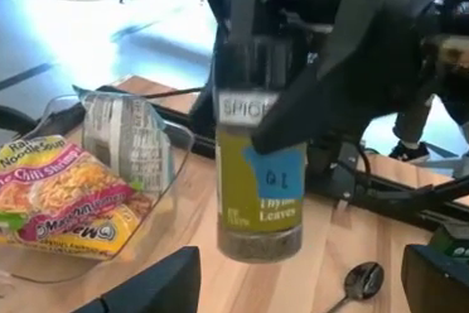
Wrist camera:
Q1. What advance is still needed to bring the fingertips level with the small food packet @ (126,139), in millimeters? Answer in a sentence.
A1. In the gripper's forward direction, the gap from the tips to the small food packet @ (126,139) measures 338 millimetres.

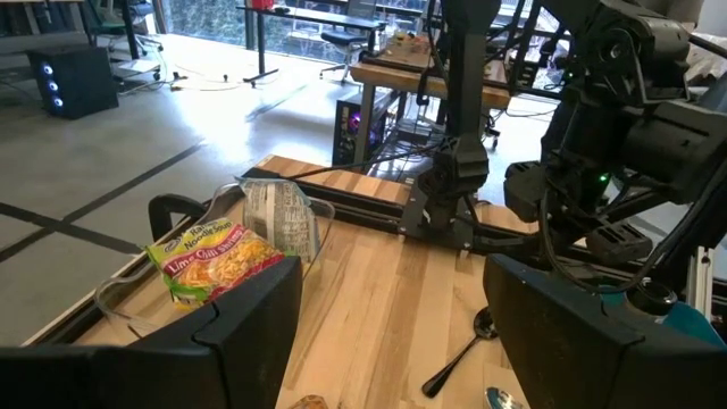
Q2. What advance is still needed to bring the fingertips level with the noodle packet @ (218,255), in millimeters? Answer in a sentence.
A2. In the gripper's forward direction, the gap from the tips to the noodle packet @ (218,255) measures 275 millimetres.

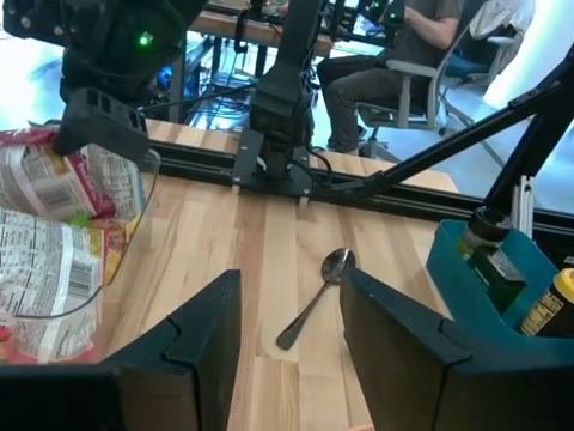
Q3. What advance is still needed to bring the fingertips level with the dark utensil @ (340,255), in millimeters? Answer in a sentence.
A3. In the gripper's forward direction, the gap from the tips to the dark utensil @ (340,255) measures 352 millimetres.

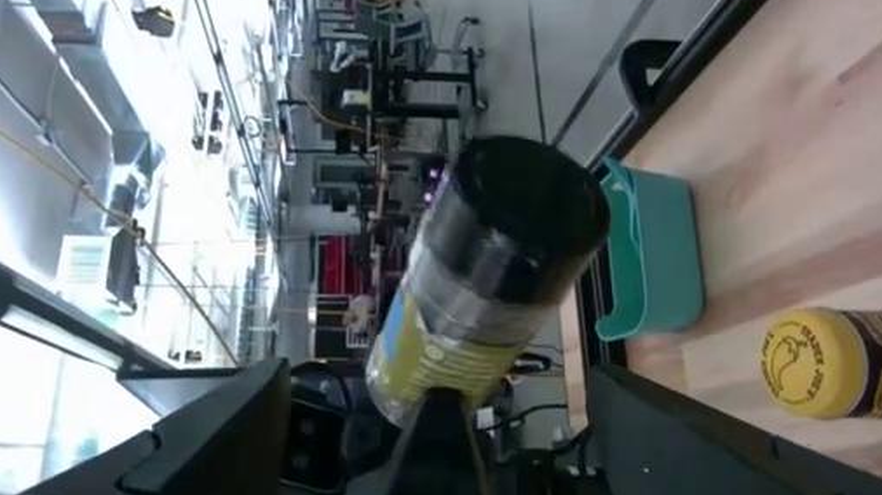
Q4. What advance is still needed to bring the fingertips level with the round yellow lid @ (813,352), in millimeters? Answer in a sentence.
A4. In the gripper's forward direction, the gap from the tips to the round yellow lid @ (813,352) measures 122 millimetres.

